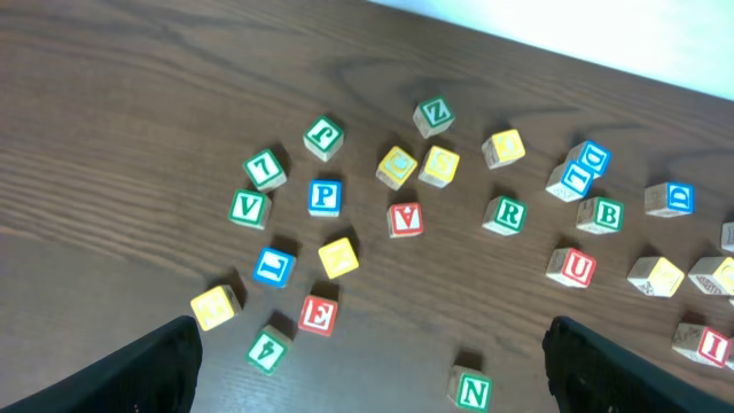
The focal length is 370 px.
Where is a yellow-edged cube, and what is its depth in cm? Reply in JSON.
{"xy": [442, 160], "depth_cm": 37.6}
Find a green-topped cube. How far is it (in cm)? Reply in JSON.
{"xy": [325, 133], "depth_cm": 37.1}
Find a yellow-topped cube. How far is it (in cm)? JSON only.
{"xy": [337, 256], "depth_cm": 35.1}
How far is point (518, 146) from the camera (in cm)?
38.6
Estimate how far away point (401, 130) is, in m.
0.41
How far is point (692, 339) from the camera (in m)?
0.38
